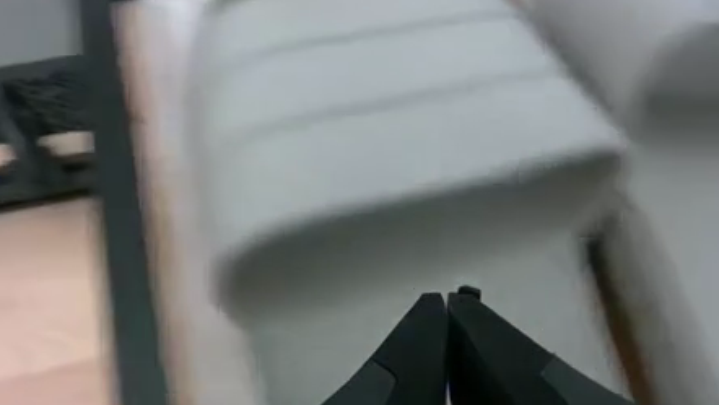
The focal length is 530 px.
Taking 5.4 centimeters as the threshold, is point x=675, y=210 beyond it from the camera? yep
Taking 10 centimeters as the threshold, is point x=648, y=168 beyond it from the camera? yep
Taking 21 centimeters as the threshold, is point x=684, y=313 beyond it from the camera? nope
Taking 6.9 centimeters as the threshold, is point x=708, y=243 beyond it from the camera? yep
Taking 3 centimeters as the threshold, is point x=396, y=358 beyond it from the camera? yep
